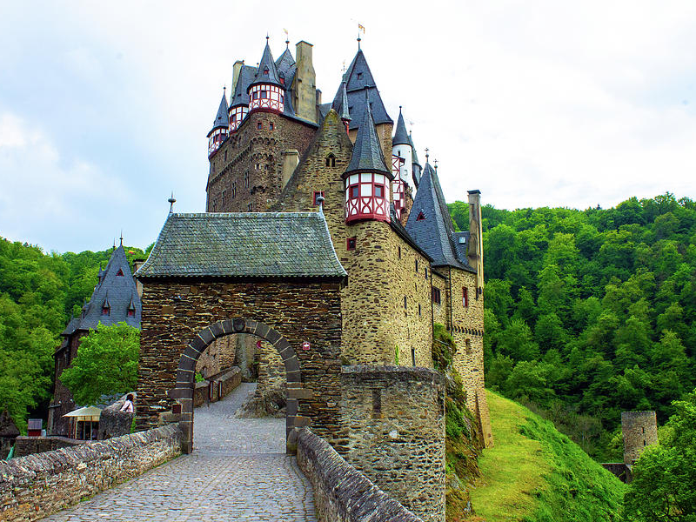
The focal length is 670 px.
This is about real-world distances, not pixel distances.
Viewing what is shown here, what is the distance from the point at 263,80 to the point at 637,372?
41.8 meters

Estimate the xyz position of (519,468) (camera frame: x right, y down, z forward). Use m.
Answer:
(7.57, 9.14, 29.61)

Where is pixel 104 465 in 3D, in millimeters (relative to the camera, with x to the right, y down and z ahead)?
(-3670, 3079, 10251)

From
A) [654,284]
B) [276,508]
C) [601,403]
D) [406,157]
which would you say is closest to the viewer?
[276,508]

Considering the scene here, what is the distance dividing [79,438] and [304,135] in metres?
26.6

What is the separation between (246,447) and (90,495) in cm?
792

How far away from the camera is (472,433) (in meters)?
32.1

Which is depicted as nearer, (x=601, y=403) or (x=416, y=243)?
(x=416, y=243)

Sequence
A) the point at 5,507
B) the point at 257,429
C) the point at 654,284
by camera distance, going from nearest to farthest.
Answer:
the point at 5,507
the point at 257,429
the point at 654,284

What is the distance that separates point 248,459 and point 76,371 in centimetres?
1789

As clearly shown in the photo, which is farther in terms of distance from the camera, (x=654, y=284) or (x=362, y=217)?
(x=654, y=284)

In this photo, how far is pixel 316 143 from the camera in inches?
1218

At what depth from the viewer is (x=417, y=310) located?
31.6m

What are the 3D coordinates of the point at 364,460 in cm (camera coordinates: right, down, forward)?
(39, 477, 1614)

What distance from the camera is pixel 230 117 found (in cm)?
5184

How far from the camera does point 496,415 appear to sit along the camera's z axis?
40.2 m

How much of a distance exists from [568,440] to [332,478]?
37.9 m

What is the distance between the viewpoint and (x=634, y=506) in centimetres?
2632

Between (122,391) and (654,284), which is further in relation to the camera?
(654,284)

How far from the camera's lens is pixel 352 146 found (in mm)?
30985

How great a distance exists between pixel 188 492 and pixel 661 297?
229ft

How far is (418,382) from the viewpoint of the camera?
55.4ft

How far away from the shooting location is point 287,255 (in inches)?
689
